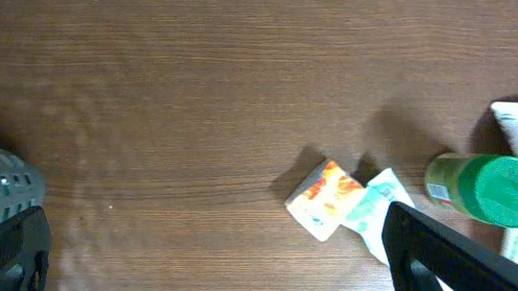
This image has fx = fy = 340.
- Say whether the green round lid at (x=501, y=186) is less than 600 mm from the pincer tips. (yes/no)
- yes
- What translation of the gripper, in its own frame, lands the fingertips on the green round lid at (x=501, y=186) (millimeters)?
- The hand-frame displacement from the fingertips to the green round lid at (x=501, y=186) is 267 mm to the right, 136 mm down and 178 mm forward.
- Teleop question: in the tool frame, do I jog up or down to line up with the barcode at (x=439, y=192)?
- In the gripper frame, the vertical direction toward the barcode at (x=439, y=192) is down.
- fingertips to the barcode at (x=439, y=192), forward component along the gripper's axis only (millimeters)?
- The barcode at (x=439, y=192) lies ahead of the gripper tips, along the gripper axis, by 215 mm.
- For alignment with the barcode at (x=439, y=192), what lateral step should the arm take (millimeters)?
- The lateral shift required before the jaws line up with the barcode at (x=439, y=192) is 241 mm to the right.
